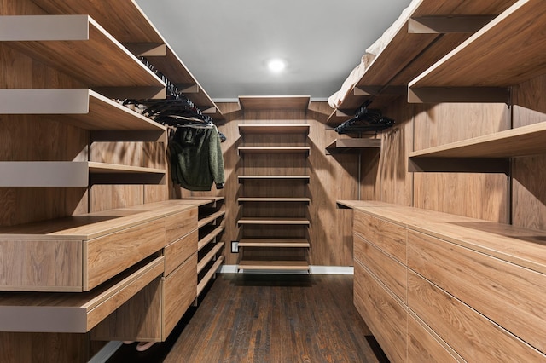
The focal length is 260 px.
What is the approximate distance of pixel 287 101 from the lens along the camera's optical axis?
3096mm

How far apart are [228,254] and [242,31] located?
2540 millimetres

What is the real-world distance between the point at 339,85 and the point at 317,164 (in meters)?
0.98

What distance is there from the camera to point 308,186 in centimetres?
338

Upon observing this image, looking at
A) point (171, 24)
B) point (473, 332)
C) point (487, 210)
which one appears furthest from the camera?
point (171, 24)

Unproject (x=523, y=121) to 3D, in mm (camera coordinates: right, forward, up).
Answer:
(1086, 1138, 261)

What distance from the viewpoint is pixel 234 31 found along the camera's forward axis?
2.02 metres

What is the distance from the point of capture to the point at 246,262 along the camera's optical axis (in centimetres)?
306

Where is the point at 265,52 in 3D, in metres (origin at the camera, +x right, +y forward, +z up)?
(-0.06, 2.31, 1.14)

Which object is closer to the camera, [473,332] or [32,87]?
[473,332]

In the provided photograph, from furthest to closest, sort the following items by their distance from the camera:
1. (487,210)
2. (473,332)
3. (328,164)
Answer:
(328,164), (487,210), (473,332)

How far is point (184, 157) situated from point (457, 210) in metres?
2.18

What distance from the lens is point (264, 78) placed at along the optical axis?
2.86m

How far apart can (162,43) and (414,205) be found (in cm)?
204

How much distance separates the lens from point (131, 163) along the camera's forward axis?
6.59 ft

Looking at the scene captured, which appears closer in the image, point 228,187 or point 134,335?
point 134,335

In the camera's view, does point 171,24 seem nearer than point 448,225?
No

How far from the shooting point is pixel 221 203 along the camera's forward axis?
132 inches

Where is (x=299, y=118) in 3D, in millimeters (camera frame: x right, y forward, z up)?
(351, 3424, 830)

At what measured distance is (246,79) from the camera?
2896 mm

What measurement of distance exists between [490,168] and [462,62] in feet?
1.66

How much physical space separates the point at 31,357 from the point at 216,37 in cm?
226

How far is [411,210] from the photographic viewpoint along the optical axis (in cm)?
181
